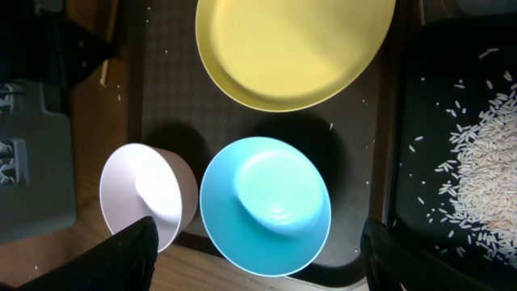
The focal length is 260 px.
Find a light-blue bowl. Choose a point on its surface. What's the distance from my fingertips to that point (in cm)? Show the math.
Where the fingertips would meet: at (255, 240), depth ≈ 9.5 cm
Light-blue bowl: at (264, 201), depth ≈ 27.0 cm
Forward = object depth − fingertip depth = 27.0 − 9.5 = 17.5 cm
Right of the fingertips ≈ 0.9 cm
Down from the fingertips ≈ 2.4 cm
Straight-line distance = √(forward² + right² + down²) = √(17.5² + 0.9² + 2.4²) = 17.7 cm
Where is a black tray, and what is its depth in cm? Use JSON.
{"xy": [446, 48], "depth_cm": 20.8}
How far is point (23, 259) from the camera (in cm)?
45.4
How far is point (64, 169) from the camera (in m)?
0.388
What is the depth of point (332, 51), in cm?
23.9
